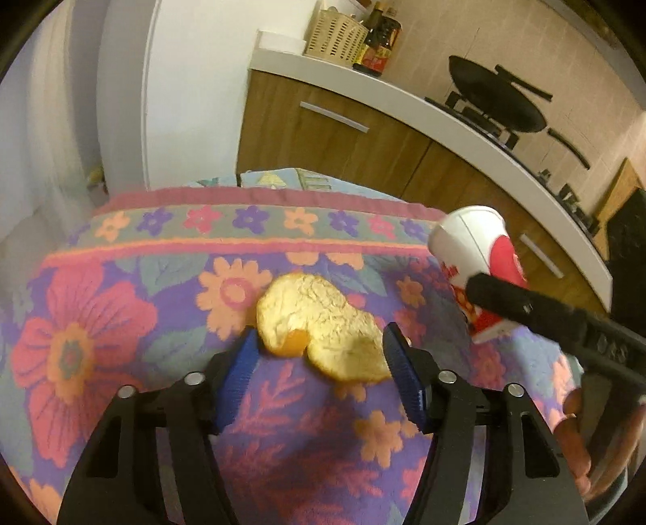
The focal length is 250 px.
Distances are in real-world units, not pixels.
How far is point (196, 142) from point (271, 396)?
1.603 feet

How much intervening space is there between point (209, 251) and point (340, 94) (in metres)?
0.38

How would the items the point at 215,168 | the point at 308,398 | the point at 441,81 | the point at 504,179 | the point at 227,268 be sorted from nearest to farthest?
the point at 308,398
the point at 227,268
the point at 504,179
the point at 215,168
the point at 441,81

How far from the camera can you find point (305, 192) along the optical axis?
0.22 m

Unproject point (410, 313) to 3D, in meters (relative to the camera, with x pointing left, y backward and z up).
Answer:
(-0.061, -0.164, -0.032)

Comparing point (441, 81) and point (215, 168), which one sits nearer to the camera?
point (215, 168)

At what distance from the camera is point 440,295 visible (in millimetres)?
184

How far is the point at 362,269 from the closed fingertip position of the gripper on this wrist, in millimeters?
64

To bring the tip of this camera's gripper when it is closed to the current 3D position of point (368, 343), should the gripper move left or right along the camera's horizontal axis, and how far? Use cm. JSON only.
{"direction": "right", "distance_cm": 2.3}

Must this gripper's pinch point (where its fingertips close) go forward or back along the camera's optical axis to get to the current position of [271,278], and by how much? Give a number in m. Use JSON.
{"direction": "forward", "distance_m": 0.020}

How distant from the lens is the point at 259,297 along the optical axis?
14.0cm

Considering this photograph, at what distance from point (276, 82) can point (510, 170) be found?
0.46 m

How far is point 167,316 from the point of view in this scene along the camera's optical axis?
11.4cm

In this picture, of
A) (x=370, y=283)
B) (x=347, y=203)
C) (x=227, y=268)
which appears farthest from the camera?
(x=347, y=203)

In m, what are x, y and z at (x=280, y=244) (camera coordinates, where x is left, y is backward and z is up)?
(0.030, -0.170, 0.016)

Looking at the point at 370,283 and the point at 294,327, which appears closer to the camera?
the point at 294,327

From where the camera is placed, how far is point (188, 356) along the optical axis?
0.11 m

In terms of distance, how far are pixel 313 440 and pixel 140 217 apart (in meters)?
0.19

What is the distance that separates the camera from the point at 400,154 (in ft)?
1.27

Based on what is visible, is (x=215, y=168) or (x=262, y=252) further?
(x=215, y=168)

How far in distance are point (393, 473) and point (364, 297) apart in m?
0.11

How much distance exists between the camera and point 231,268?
146mm

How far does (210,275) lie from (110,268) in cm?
7.3

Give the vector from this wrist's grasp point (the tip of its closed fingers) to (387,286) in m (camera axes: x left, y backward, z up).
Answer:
(-0.046, -0.043, 0.021)

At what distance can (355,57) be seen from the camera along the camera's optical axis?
52.2 cm

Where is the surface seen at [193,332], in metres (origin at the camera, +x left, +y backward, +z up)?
(0.068, -0.115, -0.034)

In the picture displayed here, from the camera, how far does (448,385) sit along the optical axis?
0.225 feet
